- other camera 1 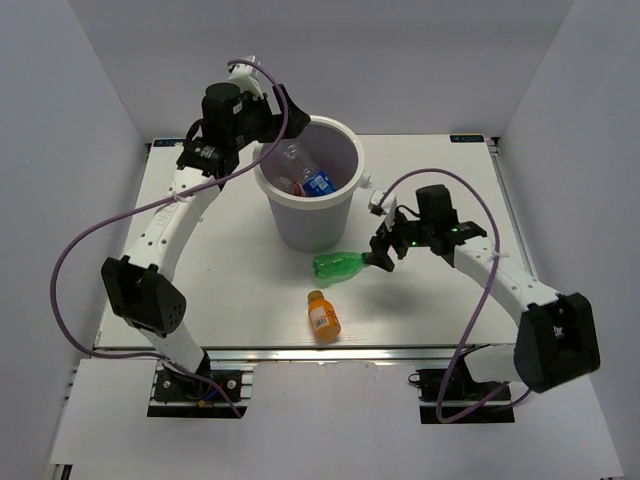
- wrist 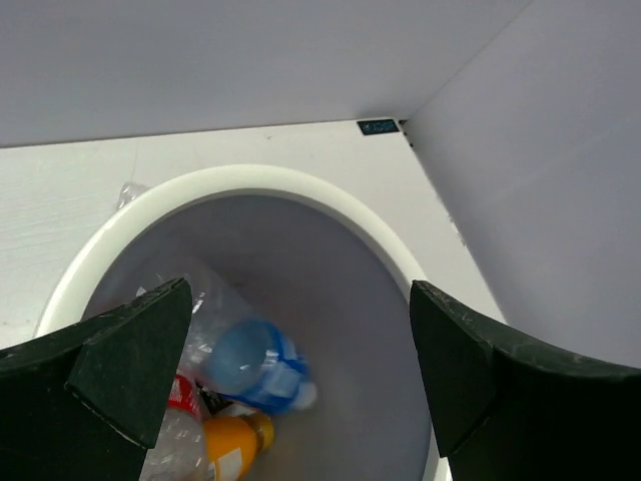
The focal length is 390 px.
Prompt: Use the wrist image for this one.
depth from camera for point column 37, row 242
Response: Estimated at 425 mm.

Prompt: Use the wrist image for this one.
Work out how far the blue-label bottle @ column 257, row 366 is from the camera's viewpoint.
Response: 332 mm or so.

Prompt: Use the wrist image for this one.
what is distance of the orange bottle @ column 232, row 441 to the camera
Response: Estimated at 307 mm.

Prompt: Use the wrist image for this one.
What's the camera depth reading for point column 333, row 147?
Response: 705 mm from the camera.

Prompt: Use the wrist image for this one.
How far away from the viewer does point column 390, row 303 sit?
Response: Roughly 306 mm.

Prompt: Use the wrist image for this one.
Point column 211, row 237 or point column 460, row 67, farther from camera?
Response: Looks like point column 460, row 67.

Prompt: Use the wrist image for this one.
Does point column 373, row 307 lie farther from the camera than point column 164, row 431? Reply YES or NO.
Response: YES.

